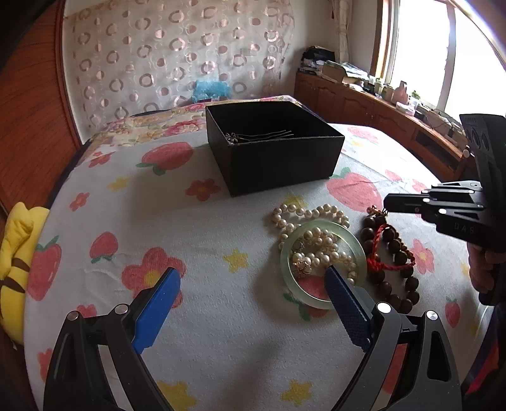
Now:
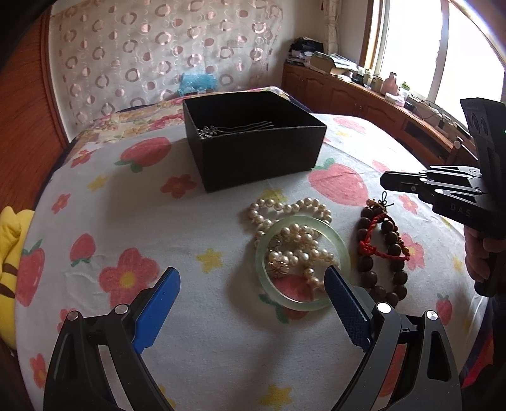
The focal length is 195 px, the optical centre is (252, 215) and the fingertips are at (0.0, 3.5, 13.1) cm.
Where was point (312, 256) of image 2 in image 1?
[332, 258]
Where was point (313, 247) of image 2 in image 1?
[333, 250]
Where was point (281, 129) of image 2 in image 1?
[302, 139]
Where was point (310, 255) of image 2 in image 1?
[331, 257]
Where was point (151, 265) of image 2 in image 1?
[177, 264]
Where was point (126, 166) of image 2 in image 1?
[148, 168]
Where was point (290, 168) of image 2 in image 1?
[309, 176]
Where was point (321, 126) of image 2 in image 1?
[339, 137]
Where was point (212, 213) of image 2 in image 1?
[237, 216]
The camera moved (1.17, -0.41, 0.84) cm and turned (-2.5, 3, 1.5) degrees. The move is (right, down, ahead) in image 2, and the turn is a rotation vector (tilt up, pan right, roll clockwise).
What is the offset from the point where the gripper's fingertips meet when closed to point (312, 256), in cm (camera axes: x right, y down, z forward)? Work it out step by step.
Match in image 1: (332, 258)
Lens distortion: too large to triangulate
Depth: about 13.3 cm
Right of the camera: about 4.3 cm
Down from the camera: about 3.0 cm
Offset = (right, down, depth) - fingertips = (4.3, 3.0, 13.3) - (0.0, 3.5, 13.1) = (4.3, -0.5, 0.2) cm
Between the fingers? maybe
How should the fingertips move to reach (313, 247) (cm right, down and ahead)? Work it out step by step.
Match in image 1: (333, 250)
Lens distortion: small
With the camera's turn undone = (333, 250) rotated by (2.5, -3, -1.5) degrees = (322, 239)
Parallax in x = 322 - 313 = 9 px, too small to triangulate
Depth: about 13.9 cm
Right of the camera: about 4.5 cm
Down from the camera: about 2.4 cm
Offset = (right, down, depth) - fingertips = (4.5, 2.4, 13.9) - (0.0, 3.5, 13.1) = (4.5, -1.1, 0.8) cm
Between the fingers? maybe
